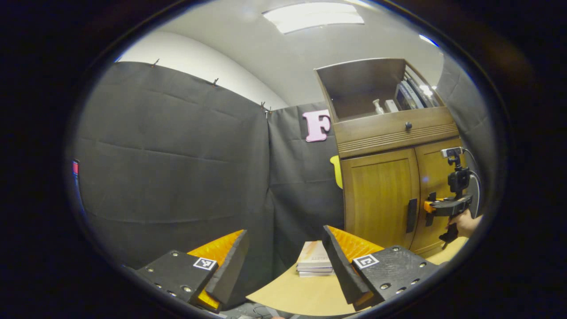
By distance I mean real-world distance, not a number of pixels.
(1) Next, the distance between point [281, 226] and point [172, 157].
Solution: 94.5 cm
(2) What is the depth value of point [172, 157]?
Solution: 55.8 cm
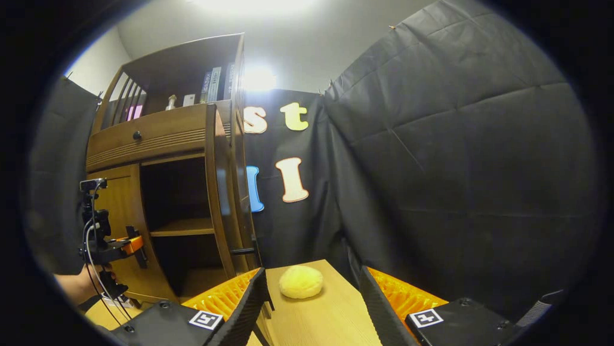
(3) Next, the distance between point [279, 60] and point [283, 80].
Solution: 26.3 cm
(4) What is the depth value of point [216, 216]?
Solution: 18.5 cm
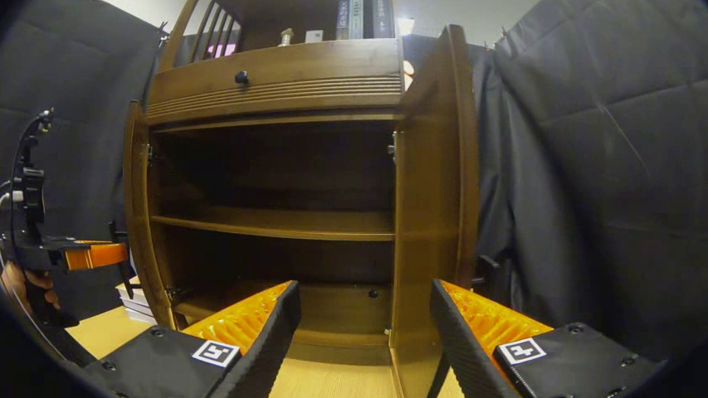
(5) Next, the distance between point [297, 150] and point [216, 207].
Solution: 31.4 cm
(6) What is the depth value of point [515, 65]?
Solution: 97.6 cm
